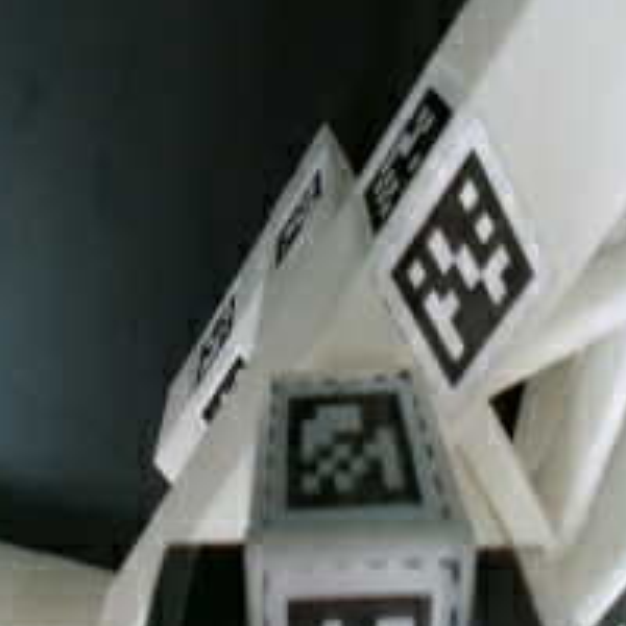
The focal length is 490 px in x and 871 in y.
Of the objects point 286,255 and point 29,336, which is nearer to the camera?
point 286,255

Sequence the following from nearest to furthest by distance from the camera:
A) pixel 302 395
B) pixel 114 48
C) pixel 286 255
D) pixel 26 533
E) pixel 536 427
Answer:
1. pixel 302 395
2. pixel 286 255
3. pixel 114 48
4. pixel 536 427
5. pixel 26 533

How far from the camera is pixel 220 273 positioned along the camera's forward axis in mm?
202

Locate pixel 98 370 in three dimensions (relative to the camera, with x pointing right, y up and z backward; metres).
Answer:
(-0.090, -0.014, -0.210)

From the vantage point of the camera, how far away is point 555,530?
128 millimetres

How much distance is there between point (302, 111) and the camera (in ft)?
0.617

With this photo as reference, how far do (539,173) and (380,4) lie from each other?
97mm

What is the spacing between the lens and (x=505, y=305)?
104 millimetres

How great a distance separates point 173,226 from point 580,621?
0.510 feet

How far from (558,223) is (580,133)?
11 millimetres

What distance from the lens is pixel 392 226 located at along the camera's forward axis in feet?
0.328

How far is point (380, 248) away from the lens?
0.101 meters

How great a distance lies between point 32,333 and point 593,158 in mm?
203

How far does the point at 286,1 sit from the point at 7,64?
0.336ft

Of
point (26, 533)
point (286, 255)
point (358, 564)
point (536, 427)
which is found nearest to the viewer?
point (358, 564)

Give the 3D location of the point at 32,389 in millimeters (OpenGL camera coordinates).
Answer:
(-118, -18, -211)

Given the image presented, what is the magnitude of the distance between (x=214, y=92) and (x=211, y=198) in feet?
0.076

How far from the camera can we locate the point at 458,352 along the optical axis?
0.106 meters

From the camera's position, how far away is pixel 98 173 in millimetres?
191

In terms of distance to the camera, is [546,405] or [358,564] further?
[546,405]

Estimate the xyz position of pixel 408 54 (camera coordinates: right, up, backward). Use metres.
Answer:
(0.036, 0.054, -0.184)

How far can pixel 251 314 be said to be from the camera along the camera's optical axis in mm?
174

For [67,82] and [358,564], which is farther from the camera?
[67,82]
